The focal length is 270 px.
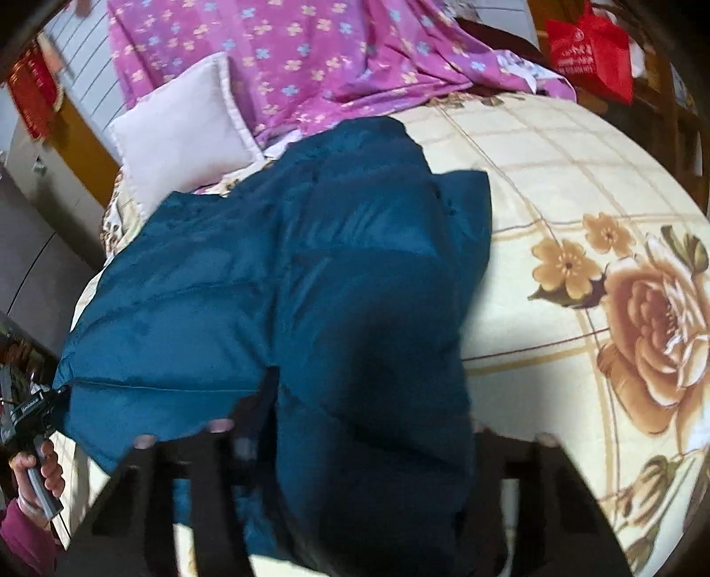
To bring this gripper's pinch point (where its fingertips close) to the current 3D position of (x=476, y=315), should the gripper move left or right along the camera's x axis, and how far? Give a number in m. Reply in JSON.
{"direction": "right", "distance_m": 0.080}

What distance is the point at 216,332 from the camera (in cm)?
15.2

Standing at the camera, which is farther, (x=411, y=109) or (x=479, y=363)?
(x=411, y=109)

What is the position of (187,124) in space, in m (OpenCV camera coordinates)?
(-0.387, -0.450, 0.489)

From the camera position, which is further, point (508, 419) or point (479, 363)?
point (479, 363)

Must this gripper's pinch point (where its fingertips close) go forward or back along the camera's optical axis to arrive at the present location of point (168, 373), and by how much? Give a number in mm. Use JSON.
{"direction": "forward", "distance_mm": 21}

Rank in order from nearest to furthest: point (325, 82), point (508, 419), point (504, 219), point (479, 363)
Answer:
1. point (508, 419)
2. point (479, 363)
3. point (504, 219)
4. point (325, 82)

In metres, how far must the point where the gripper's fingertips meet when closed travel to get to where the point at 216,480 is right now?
0.084

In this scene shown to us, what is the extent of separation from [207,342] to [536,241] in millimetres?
235

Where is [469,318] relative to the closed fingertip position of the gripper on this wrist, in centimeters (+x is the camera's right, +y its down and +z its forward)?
(7.5, -2.7, 2.1)

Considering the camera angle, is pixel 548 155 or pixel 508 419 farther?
pixel 548 155

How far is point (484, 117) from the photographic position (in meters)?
0.290

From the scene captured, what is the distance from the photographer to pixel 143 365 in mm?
156

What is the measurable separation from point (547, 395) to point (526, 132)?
1.075ft

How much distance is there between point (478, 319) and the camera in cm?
14.8

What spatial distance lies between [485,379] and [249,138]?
0.705m

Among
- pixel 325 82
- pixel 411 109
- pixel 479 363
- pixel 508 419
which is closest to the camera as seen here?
pixel 508 419

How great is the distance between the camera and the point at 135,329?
0.171 metres

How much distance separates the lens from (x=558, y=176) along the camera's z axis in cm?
18.0

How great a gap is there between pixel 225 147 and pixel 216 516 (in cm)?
72.0

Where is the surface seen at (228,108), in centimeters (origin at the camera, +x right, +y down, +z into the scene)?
(-28.9, -49.7, 51.5)

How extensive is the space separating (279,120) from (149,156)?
0.380 metres

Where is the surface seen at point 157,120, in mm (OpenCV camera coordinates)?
(-485, -481, 466)

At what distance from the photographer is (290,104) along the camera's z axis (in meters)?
0.612

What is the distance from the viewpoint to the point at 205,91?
467mm

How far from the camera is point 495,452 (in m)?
0.061

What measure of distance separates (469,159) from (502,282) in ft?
0.555
